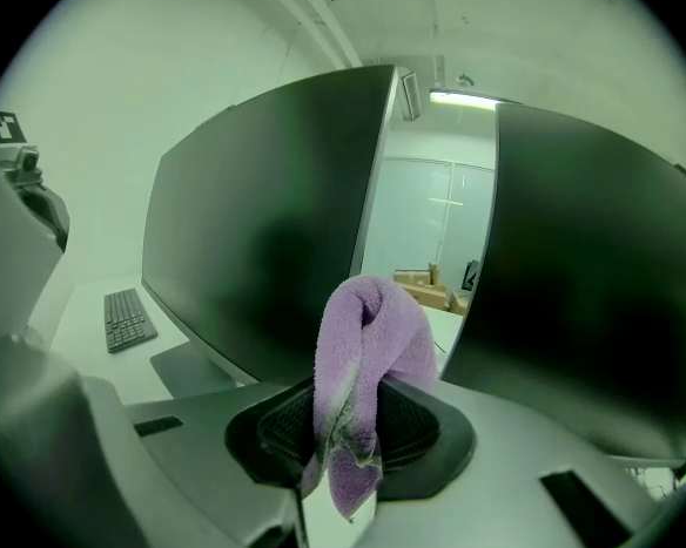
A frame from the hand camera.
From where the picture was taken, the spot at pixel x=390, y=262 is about 2593 millimeters away.
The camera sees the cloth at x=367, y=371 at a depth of 74 millimeters.
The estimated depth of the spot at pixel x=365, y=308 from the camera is 90 millimeters.
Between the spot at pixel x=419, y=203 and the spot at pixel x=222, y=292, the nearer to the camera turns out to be the spot at pixel x=222, y=292.
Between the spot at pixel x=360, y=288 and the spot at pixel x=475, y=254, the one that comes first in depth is the spot at pixel x=360, y=288.
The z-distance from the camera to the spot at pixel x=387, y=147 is 2355 millimeters.
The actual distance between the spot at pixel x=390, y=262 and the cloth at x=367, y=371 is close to 2624 millimeters.
